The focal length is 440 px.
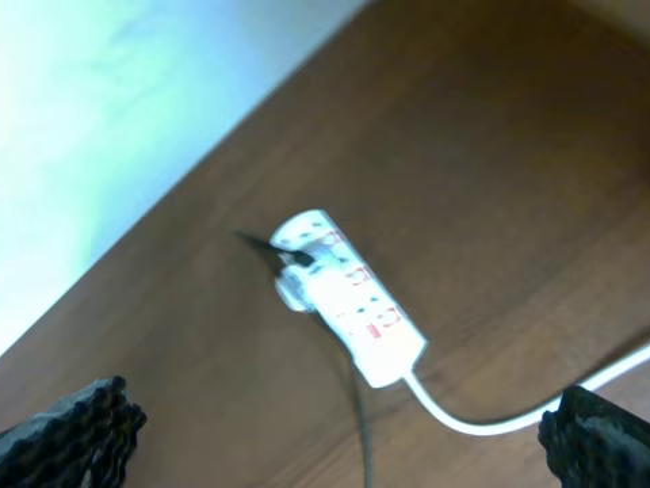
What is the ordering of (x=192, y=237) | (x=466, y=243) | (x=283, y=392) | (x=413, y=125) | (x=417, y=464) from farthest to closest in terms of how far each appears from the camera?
(x=192, y=237) → (x=413, y=125) → (x=283, y=392) → (x=466, y=243) → (x=417, y=464)

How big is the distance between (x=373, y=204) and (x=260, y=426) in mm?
274

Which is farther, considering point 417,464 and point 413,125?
point 413,125

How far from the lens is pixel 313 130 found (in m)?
0.56

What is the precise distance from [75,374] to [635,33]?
78.6cm

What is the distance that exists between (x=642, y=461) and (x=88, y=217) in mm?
642

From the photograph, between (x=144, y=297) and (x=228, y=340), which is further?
(x=144, y=297)

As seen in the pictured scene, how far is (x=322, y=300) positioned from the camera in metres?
0.45

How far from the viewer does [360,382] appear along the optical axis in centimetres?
44.9

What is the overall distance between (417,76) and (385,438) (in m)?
0.41

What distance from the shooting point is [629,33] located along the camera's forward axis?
1.442 feet

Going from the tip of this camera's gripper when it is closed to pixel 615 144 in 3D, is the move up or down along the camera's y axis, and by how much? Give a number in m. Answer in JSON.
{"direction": "up", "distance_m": 0.133}

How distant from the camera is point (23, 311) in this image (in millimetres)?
651

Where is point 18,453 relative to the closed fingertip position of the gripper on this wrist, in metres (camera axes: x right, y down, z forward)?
(-0.049, -0.004, -0.029)

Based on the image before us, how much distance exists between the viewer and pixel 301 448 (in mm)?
454

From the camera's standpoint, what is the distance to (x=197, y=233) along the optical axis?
23.30 inches

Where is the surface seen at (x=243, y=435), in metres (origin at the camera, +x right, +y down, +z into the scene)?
(-0.089, 0.209, 0.484)

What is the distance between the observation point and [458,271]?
1.451ft

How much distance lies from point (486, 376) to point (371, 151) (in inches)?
11.02

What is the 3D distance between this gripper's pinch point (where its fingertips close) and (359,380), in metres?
0.37

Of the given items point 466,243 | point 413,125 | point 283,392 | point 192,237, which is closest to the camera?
point 466,243

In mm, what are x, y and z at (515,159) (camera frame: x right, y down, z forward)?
(201, -89, 452)

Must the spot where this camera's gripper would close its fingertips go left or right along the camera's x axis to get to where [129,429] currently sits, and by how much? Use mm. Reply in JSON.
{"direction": "left", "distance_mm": 46}

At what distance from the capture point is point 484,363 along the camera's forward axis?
0.41 m

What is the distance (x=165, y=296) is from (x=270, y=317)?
16.0 cm

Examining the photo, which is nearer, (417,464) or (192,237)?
(417,464)

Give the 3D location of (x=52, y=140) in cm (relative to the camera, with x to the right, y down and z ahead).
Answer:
(-29.6, -11.3, 49.0)
